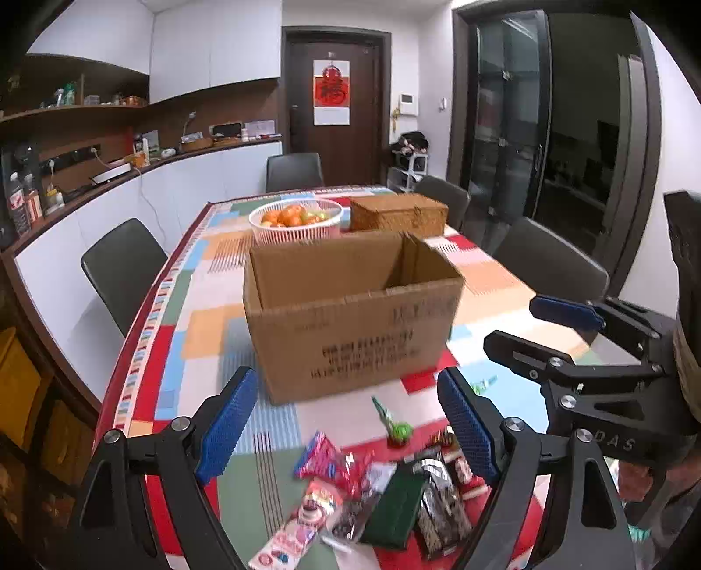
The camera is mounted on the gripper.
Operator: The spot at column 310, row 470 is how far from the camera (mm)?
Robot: 229 mm or so.
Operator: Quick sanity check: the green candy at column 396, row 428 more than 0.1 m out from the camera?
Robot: yes
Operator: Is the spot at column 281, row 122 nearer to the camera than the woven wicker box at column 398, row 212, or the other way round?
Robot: It's the woven wicker box at column 398, row 212.
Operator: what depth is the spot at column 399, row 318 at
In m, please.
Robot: Approximately 0.272 m.
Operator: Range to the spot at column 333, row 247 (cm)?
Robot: Around 36.4 cm.
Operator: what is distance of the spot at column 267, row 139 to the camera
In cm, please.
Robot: About 168.6 cm from the camera.
